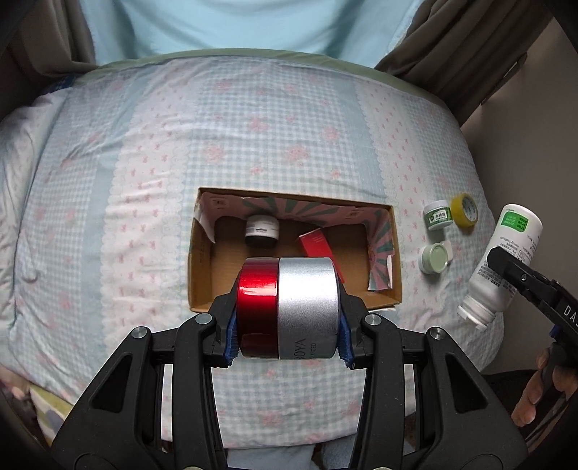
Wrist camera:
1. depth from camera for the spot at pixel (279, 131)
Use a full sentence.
From the viewpoint of this photo, the spot at pixel (279, 131) is 45.9 centimeters away.
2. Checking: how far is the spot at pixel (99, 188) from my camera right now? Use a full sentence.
The spot at pixel (99, 188) sits 35.0 centimeters from the camera.
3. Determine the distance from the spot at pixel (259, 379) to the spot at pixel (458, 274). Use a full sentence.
Between the spot at pixel (259, 379) and the spot at pixel (458, 274), the distance is 54.0 centimeters.
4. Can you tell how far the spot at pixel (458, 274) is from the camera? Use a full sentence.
Measured from the camera, the spot at pixel (458, 274) is 45.5 centimeters away.
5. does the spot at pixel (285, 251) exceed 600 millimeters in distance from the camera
No
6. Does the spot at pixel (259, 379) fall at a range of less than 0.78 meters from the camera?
Yes
